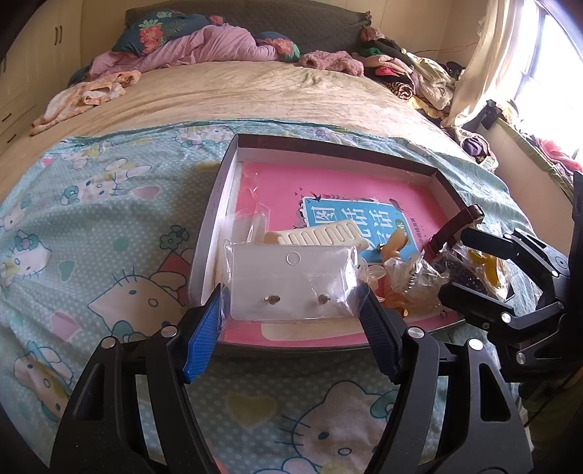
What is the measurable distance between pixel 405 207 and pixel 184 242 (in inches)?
9.92

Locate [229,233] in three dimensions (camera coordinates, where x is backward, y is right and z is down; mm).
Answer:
(-178, -51, 1)

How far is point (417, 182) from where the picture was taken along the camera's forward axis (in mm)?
300

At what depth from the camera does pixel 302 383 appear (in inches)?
4.79

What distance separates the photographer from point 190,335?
0.232 ft

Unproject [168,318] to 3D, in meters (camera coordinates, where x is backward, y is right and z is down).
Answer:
(-0.132, -0.086, 0.060)

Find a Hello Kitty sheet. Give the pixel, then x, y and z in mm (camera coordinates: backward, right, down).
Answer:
[109,237], at (-162, -172, 5)

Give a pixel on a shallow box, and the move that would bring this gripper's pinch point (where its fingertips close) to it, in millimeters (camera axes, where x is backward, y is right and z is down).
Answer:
(233,160), offset (-102, -63, -113)

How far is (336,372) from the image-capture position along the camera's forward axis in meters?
0.129

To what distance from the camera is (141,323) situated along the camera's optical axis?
0.401 ft

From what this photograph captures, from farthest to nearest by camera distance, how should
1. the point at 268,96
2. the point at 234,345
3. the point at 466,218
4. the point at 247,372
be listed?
the point at 268,96 > the point at 466,218 > the point at 247,372 > the point at 234,345

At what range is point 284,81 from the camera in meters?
0.663

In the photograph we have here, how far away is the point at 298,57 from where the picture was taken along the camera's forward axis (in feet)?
3.661

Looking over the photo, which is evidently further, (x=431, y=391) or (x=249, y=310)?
(x=249, y=310)

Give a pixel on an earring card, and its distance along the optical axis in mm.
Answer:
(291, 284), 109 mm

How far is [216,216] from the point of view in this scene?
0.170 m

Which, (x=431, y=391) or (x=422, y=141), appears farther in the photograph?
(x=422, y=141)

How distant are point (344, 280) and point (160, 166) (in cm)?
24.8

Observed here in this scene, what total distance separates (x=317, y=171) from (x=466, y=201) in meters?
0.273

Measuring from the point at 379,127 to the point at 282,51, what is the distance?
1072mm
